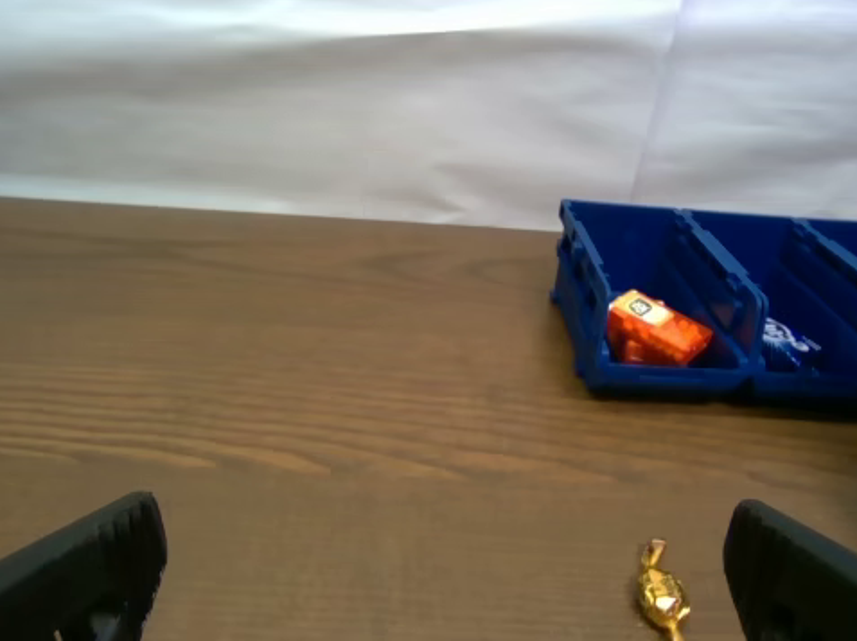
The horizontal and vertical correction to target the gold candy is 10 centimeters right and 15 centimeters down.
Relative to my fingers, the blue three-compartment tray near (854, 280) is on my right.
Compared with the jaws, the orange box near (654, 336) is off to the right.
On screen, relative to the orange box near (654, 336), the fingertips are lower.
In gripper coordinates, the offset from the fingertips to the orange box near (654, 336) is 13 centimeters right, 11 centimeters down and 27 centimeters forward.
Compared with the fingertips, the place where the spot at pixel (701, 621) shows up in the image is lower.
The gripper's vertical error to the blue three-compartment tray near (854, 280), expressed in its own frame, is 8 centimeters down.
